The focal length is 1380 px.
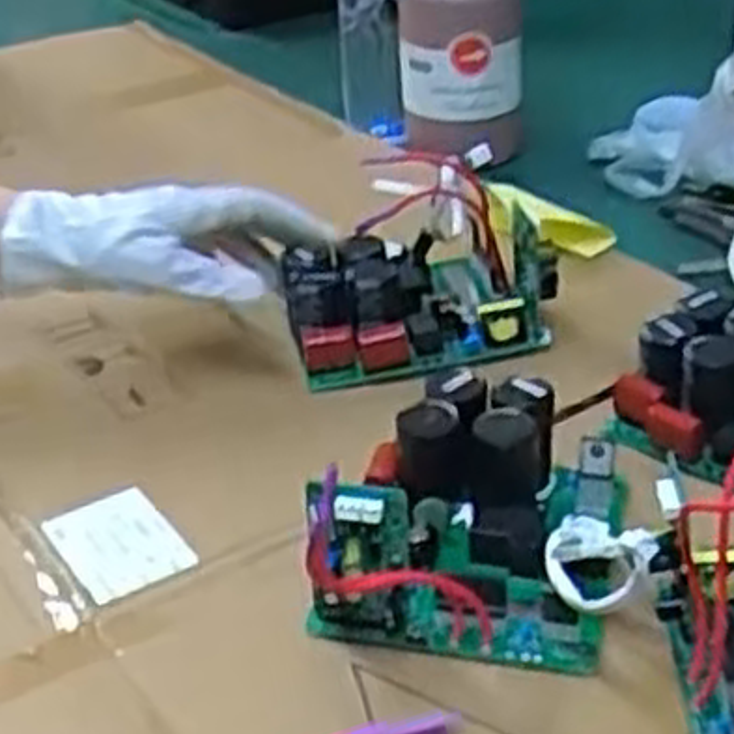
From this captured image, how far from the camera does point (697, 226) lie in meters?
0.952

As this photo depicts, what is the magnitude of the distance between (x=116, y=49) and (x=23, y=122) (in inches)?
6.85

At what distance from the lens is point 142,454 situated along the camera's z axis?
0.728 meters

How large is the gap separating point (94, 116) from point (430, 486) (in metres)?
0.667

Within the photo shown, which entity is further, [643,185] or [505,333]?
[643,185]

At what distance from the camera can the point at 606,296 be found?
83.8 cm

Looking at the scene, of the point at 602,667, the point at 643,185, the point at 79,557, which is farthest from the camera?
the point at 643,185

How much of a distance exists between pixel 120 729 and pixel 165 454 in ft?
0.628

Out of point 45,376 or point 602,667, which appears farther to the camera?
point 45,376

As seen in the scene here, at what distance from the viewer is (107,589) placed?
0.625 m

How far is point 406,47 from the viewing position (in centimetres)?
103.1

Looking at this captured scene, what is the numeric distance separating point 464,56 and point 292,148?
0.611 ft

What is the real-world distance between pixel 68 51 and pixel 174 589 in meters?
0.831

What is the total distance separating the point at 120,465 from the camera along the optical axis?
2.377ft

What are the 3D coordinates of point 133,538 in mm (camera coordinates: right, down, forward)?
(-109, 80, 651)

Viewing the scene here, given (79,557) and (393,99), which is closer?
(79,557)

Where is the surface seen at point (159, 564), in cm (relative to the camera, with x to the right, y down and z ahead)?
(-9.4, 9.0, 63.5)

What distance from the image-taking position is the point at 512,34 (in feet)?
3.314

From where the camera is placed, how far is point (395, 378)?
30.00 inches

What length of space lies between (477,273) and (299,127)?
0.347 m

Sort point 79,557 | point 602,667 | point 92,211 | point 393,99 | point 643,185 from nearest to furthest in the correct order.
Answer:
point 602,667 → point 79,557 → point 92,211 → point 643,185 → point 393,99

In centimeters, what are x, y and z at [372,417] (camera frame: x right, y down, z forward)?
(0.3, 2.7, 75.4)

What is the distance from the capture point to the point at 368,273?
0.763 meters
